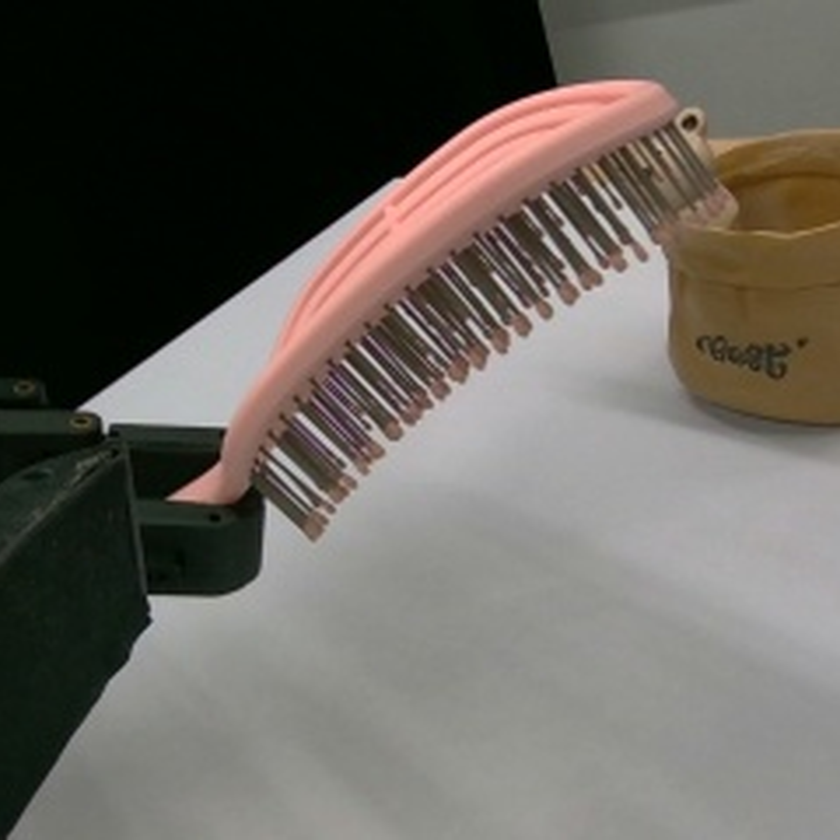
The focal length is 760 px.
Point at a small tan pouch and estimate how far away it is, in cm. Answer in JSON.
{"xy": [799, 278], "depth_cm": 22.1}
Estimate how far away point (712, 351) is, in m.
0.259
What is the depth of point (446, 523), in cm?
29.1
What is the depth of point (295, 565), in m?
0.304
